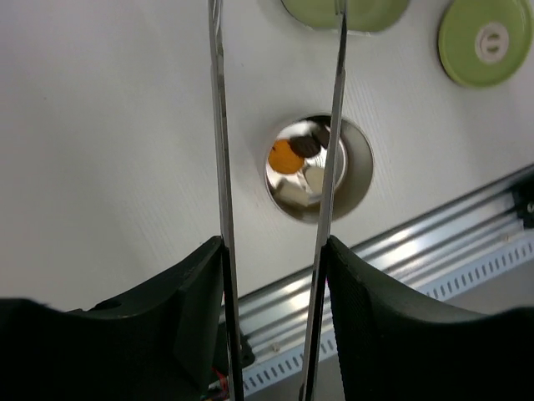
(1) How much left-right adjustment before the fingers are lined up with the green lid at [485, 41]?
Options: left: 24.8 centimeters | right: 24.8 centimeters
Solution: right: 24.8 centimeters
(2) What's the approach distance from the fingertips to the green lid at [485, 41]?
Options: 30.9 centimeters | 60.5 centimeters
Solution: 30.9 centimeters
